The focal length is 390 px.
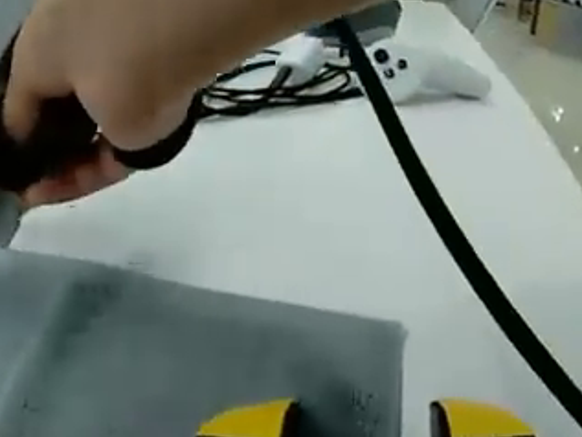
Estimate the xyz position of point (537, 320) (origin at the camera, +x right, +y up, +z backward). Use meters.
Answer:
(0.106, -0.046, -0.142)

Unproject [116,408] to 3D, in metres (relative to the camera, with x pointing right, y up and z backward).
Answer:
(-0.074, -0.073, -0.131)

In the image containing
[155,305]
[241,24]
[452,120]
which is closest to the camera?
[241,24]

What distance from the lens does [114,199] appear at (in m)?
0.253

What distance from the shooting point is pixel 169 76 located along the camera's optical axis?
0.084 meters

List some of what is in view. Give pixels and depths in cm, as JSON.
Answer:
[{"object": "towel", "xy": [120, 386], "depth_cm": 13.9}]

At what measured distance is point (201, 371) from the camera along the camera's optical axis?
0.472ft

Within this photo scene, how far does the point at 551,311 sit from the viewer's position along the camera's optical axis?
0.144 m

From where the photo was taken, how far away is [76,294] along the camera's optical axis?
182mm

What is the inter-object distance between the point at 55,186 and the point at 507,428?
17.5 cm

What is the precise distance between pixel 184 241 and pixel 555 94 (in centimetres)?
354.7

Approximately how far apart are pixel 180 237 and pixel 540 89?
3.575 m

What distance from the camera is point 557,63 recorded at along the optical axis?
3483 mm

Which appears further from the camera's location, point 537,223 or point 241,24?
point 537,223

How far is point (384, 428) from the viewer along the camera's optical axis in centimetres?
11.7

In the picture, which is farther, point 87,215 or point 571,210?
point 87,215

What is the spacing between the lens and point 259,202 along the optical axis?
0.763 feet

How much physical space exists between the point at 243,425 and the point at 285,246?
0.353 feet
